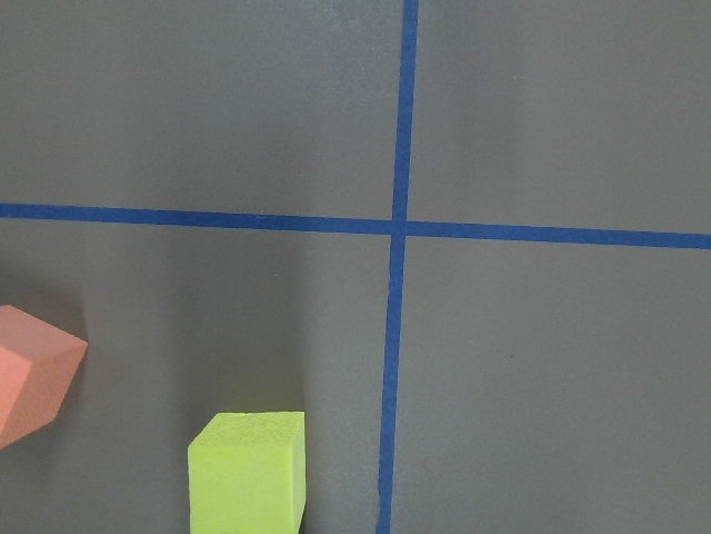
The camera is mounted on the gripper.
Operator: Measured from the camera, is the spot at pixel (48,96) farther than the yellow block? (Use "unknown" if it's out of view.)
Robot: Yes
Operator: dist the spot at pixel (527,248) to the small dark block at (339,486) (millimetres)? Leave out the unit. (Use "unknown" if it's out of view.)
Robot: unknown
